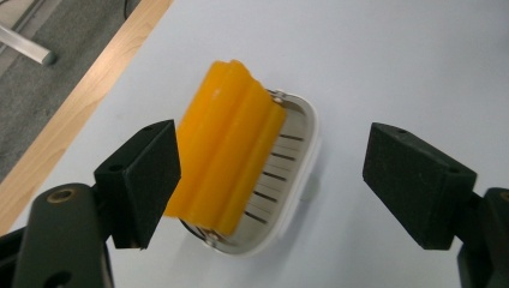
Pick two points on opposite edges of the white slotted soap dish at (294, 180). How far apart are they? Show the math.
True size: about 12.3 cm
Edge pixels: (218, 250), (314, 107)
Size in pixels = sqrt((314 - 218)^2 + (250 - 107)^2) = 172 px
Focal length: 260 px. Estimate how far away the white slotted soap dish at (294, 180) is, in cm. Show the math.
Depth = focal length * true size / size in pixels = 260 * 12.3 / 172 = 18.6 cm
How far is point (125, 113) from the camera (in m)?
0.275
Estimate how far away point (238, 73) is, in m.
0.181
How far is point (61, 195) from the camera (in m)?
0.071
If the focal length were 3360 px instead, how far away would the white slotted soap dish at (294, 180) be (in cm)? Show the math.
Depth = focal length * true size / size in pixels = 3360 * 12.3 / 172 = 240.3 cm
